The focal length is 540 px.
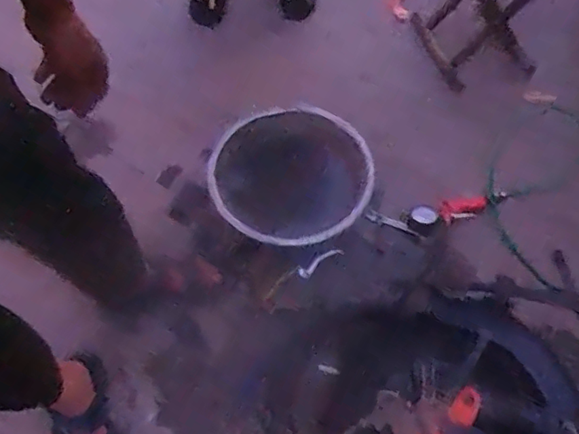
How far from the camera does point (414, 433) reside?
0.839 meters

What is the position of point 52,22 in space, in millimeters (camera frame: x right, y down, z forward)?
(-260, -215, 597)

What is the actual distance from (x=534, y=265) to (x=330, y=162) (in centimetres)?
53.9

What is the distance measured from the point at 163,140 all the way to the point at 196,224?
0.851 ft

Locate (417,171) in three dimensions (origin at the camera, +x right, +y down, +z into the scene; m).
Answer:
(0.339, -0.121, 1.433)

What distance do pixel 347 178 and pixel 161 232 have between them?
0.463 meters

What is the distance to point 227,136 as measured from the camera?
4.754 feet

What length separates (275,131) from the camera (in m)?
1.394

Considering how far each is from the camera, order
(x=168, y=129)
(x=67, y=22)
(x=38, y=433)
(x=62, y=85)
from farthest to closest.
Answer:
(x=168, y=129) > (x=38, y=433) > (x=62, y=85) > (x=67, y=22)

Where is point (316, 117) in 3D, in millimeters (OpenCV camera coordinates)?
(69, -251, 1371)

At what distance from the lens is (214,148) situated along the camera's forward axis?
4.677 ft

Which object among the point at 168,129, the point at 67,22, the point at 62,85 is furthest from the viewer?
the point at 168,129

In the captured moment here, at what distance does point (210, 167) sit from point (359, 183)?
0.370 meters

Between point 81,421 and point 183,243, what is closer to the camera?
point 81,421

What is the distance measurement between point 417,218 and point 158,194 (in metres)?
0.635

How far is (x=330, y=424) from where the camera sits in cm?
102.3

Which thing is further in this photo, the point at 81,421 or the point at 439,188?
the point at 439,188

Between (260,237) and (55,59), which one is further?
(260,237)

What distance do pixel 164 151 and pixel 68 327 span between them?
1.684 feet

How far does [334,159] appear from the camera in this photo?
131.9cm

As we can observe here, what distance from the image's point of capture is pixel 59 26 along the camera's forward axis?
604mm

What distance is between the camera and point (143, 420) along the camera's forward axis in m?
1.115

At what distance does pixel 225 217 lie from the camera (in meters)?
1.254
